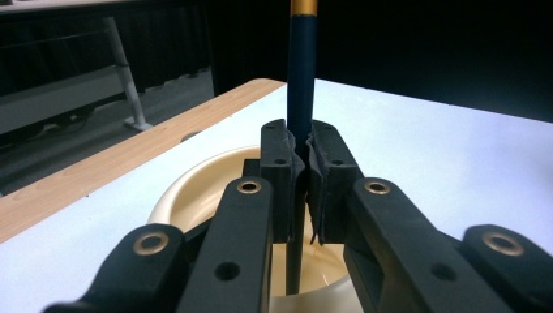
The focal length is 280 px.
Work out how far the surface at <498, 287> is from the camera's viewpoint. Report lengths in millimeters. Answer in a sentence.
The camera is separated from the surface at <498, 287> by 53mm.
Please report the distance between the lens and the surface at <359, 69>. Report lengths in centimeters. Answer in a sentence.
From where the picture was taken, the surface at <359, 69> is about 77.6cm away.
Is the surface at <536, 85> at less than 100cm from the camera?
yes
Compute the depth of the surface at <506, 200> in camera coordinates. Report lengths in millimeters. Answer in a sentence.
The camera sees the surface at <506, 200> at a depth of 253mm.
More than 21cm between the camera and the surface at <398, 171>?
yes
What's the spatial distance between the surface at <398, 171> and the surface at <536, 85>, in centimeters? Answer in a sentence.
The distance separating the surface at <398, 171> and the surface at <536, 85> is roughly 49.7cm.
